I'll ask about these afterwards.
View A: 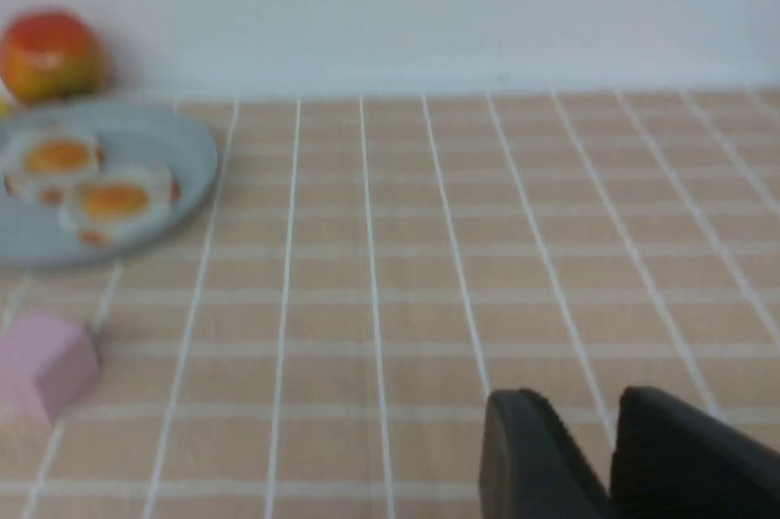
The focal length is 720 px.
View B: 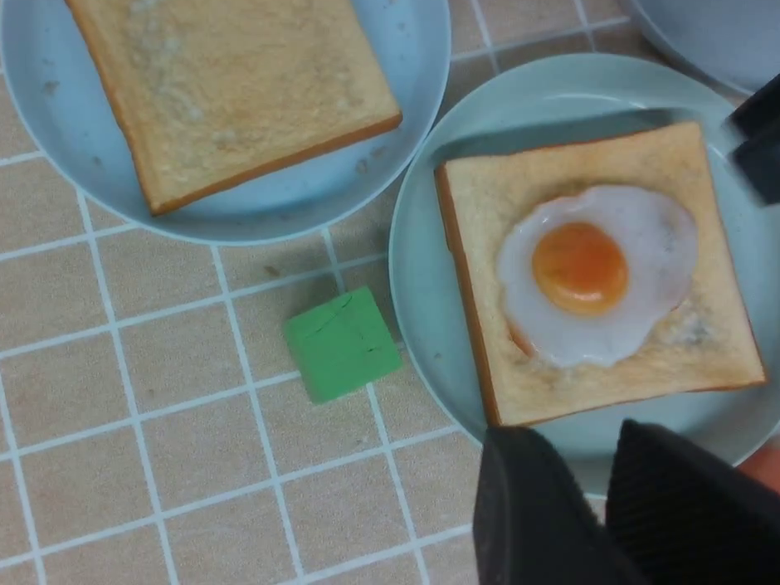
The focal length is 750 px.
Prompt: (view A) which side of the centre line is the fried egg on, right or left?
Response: Left.

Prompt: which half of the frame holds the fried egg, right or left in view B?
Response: Right.

